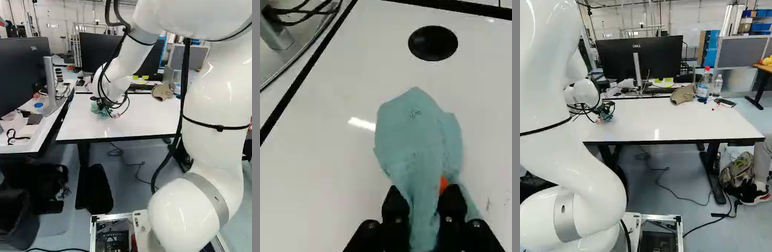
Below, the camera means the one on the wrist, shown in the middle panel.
How far into the scene is the spot at pixel x=352, y=166, counting from the camera?
approximately 9.1 in

From where the camera stands, is the towel at x=411, y=139 or the spot at pixel x=479, y=64 closer?
the towel at x=411, y=139

Report the depth difference of the spot at pixel x=287, y=69 with respect to the spot at pixel x=454, y=23.
approximately 3.0 in

So how far is the spot at pixel x=287, y=69 from the towel at x=411, y=139?
approximately 14.1 in

What's the depth of the spot at pixel x=439, y=40 in this frame?
approximately 12.3 in

So how far away from us is the spot at pixel x=447, y=15 in this picture?
approximately 13.4 in

What's the camera depth reading for the spot at pixel x=378, y=101?
approximately 10.8 in

Any idea how far the spot at pixel x=454, y=23 is from the spot at pixel x=352, y=166?
approximately 12.1 in

